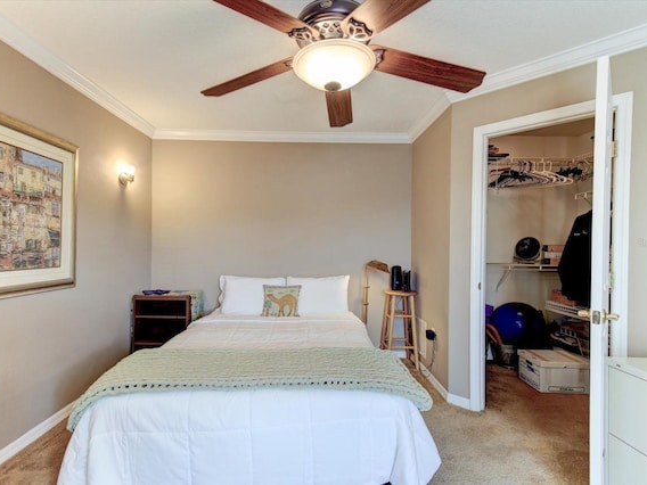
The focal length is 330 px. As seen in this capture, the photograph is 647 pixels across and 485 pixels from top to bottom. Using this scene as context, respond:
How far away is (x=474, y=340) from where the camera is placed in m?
2.54

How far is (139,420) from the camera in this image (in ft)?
4.82

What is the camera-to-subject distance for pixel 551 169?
10.8ft

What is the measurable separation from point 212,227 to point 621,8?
3.46 metres

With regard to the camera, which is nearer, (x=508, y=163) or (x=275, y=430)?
(x=275, y=430)

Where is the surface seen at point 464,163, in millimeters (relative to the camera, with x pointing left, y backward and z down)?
(-1108, -2616, -624)

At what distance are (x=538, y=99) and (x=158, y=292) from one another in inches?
142

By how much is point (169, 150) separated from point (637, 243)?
3.95m

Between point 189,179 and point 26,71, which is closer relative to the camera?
point 26,71

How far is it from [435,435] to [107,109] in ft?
11.7

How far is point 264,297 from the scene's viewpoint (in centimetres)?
313

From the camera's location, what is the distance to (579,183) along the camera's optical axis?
3546mm

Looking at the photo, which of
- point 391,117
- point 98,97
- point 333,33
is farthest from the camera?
point 391,117

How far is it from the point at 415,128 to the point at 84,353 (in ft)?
11.6

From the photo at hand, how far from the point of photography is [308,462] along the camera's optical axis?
1496 millimetres

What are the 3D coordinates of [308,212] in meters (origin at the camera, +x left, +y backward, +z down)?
(0.17, -3.62, -0.33)

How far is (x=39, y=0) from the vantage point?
163cm

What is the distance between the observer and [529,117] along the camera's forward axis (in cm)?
229

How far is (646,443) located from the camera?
4.81ft

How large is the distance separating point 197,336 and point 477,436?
202cm

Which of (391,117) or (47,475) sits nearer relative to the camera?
(47,475)

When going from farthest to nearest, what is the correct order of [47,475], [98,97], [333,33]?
[98,97], [47,475], [333,33]

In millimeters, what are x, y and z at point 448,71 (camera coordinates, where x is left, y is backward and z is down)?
(-621, -1652, -855)
